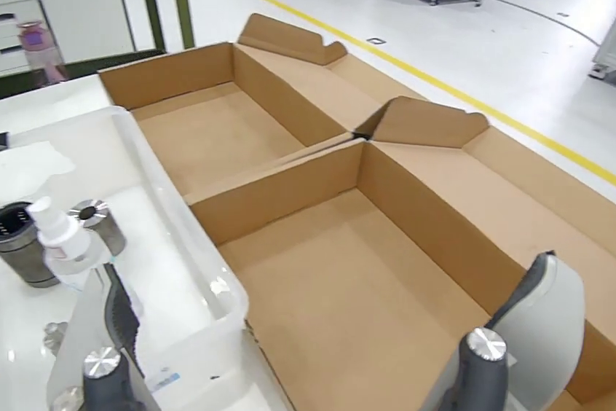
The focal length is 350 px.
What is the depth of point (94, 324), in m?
0.10
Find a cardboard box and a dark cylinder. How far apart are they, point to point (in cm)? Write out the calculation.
Cardboard box: pixel (365, 254), depth ≈ 36.8 cm
Dark cylinder: pixel (6, 240), depth ≈ 28.3 cm
Gap in the image plane ≈ 31.3 cm
Depth gap = 36.8 − 28.3 = 8.5 cm
Total distance = √(gap in the image plane² + depth gap²) = √(31.3² + 8.5²) = 32.4 cm
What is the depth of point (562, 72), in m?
2.25
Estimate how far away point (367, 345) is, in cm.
30.4
